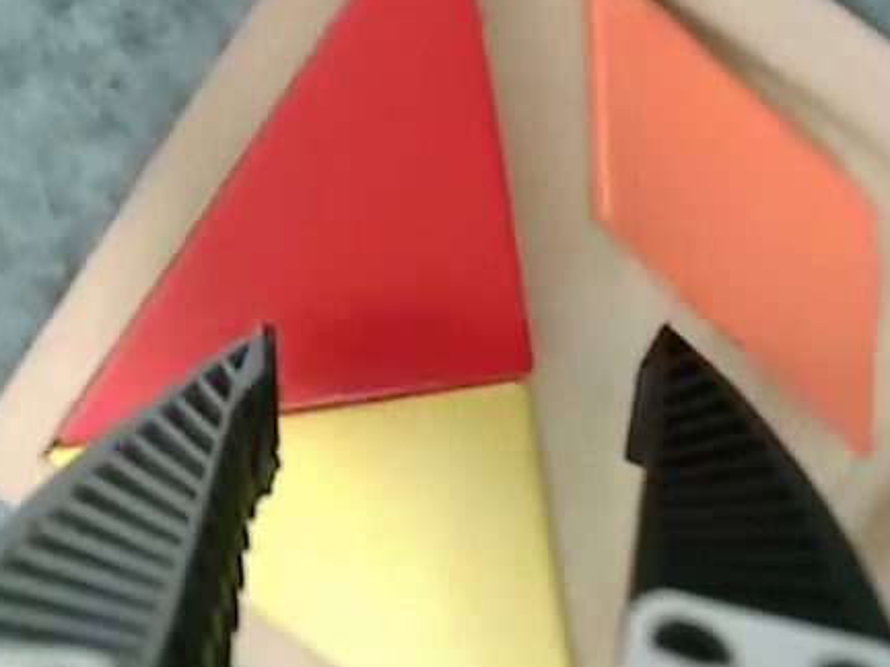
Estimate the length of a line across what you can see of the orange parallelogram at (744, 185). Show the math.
Physical size ≈ 2.5 cm
Edges: (663, 278), (794, 130)
Size in pixels = sqrt((794 - 663)^2 + (278 - 130)^2) = 198 px
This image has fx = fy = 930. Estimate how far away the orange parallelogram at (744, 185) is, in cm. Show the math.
Distance from the camera = focal length * physical size / size in pixels = 930 * 2.5 / 198 = 11.7 cm
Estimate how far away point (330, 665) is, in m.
0.133
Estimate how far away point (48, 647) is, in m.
0.076
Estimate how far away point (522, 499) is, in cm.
12.7
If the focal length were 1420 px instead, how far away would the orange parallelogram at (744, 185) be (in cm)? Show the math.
Distance from the camera = focal length * physical size / size in pixels = 1420 * 2.5 / 198 = 17.9 cm
